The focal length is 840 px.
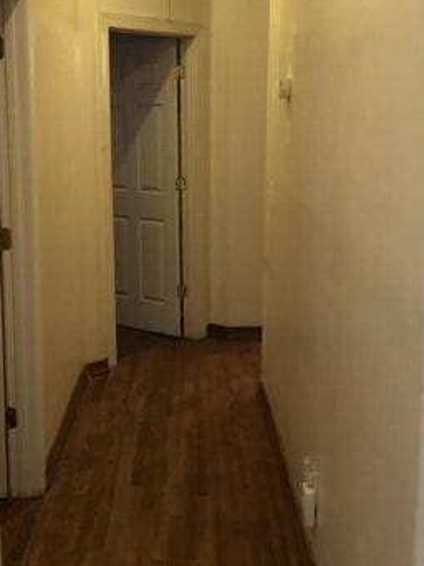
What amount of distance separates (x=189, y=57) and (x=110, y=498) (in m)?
2.96

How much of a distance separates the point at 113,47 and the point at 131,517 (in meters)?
3.31

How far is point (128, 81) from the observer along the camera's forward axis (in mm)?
5458

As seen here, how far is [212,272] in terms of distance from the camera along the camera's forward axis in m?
5.55

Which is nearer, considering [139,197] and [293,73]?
[293,73]

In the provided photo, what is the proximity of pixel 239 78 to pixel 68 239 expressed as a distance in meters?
1.91

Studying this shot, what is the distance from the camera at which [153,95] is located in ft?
17.7

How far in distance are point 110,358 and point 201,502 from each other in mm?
1816

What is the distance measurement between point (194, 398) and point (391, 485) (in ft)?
9.41

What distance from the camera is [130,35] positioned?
532 cm

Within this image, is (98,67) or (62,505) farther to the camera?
(98,67)

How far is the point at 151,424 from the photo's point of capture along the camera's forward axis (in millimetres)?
4169

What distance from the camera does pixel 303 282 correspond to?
2969 mm

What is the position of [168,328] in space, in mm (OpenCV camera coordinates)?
(-297, 304, 5645)

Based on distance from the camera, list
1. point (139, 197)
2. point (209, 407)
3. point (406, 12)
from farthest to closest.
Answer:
point (139, 197), point (209, 407), point (406, 12)

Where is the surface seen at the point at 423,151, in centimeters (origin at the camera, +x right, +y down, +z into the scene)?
(36, -23, 148)

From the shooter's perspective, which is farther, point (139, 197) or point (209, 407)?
point (139, 197)

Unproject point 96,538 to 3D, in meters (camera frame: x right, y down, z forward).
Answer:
(-0.41, 0.91, 3.02)

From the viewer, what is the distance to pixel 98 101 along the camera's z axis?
180 inches

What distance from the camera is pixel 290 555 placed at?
116 inches

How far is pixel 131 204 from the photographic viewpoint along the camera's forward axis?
18.5ft

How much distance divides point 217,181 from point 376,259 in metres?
3.67

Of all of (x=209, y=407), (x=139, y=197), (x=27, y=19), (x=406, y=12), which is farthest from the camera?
(x=139, y=197)
